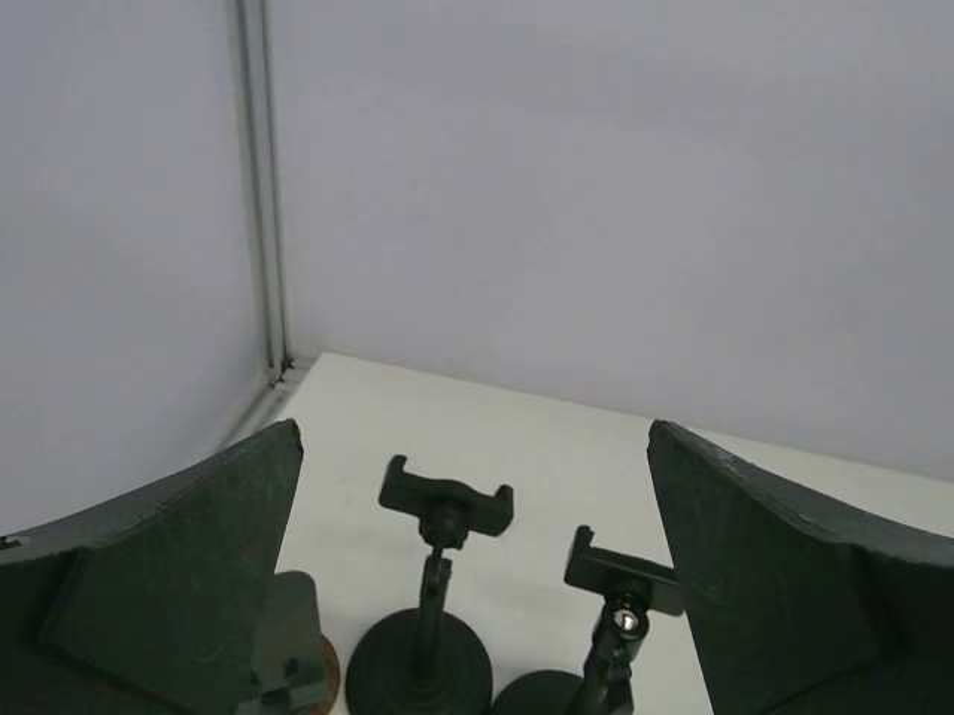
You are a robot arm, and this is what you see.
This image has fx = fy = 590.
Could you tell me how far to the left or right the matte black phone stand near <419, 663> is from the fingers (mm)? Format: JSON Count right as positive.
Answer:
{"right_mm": -42}
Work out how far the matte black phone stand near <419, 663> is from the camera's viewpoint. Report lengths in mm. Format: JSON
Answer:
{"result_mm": 420}
